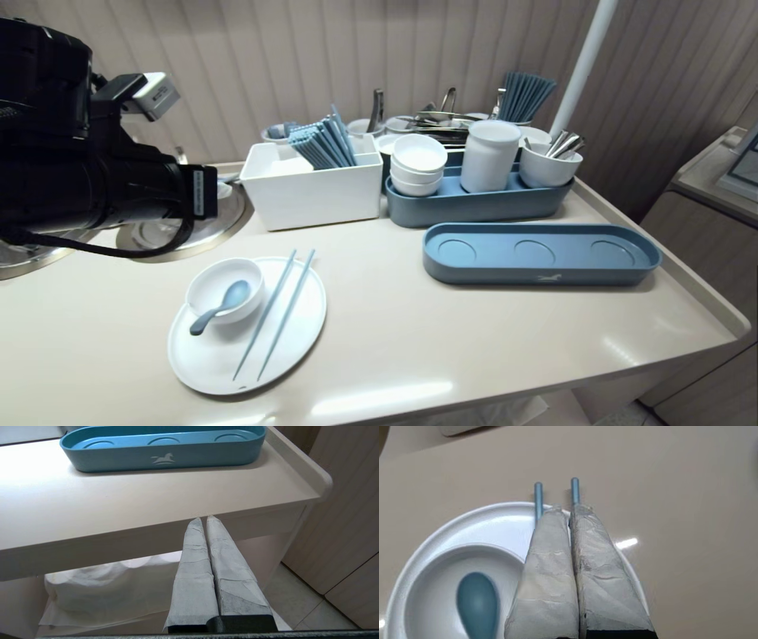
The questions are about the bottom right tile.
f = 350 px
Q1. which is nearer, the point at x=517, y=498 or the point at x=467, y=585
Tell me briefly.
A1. The point at x=467, y=585 sits closer.

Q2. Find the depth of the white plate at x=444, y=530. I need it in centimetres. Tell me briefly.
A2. I'd estimate 32.8 cm.

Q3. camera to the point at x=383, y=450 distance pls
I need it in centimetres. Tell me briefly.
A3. Its depth is about 35.7 cm.

